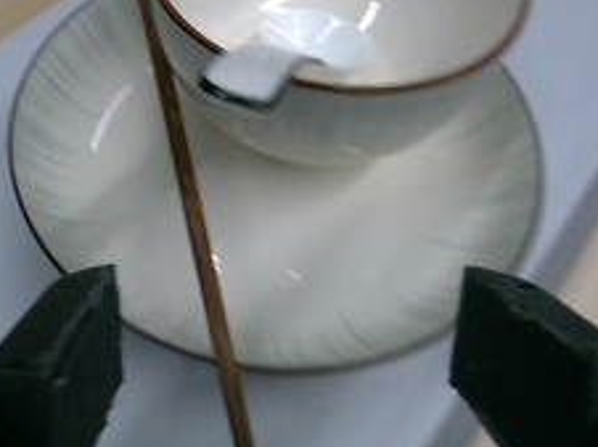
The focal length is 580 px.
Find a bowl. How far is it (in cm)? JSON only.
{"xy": [429, 9], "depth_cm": 20.2}
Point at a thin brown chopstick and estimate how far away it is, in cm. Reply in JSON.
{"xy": [247, 435], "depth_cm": 17.9}
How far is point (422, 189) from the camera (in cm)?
21.5
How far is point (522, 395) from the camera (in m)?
0.08
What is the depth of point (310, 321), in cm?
18.9
